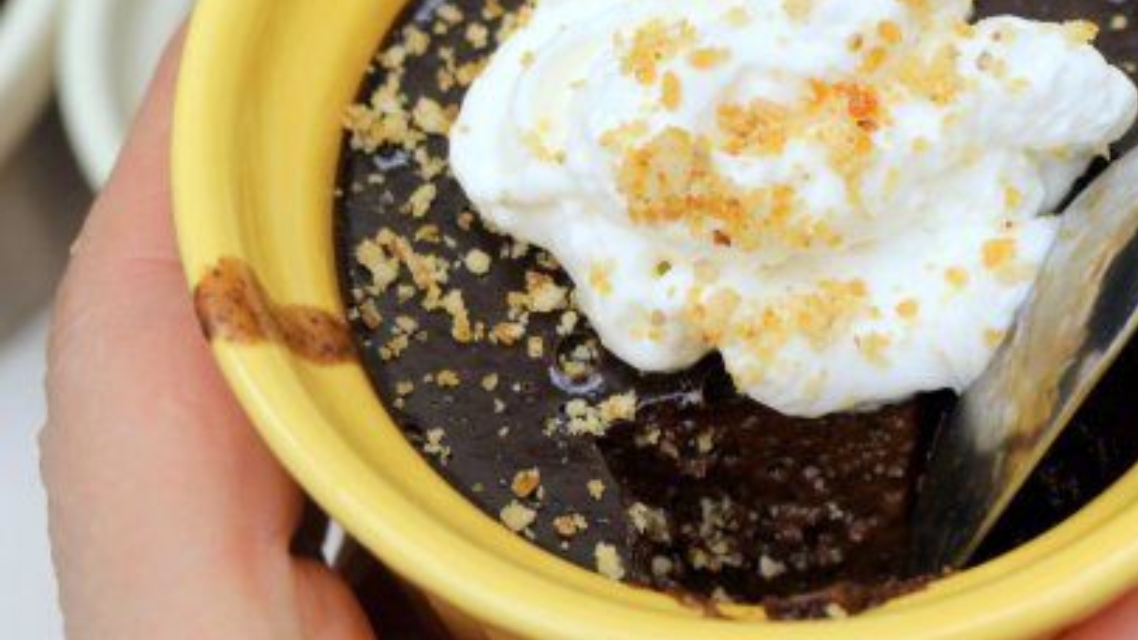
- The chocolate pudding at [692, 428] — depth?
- 27.3 centimeters
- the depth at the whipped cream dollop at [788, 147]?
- 26.6 centimeters
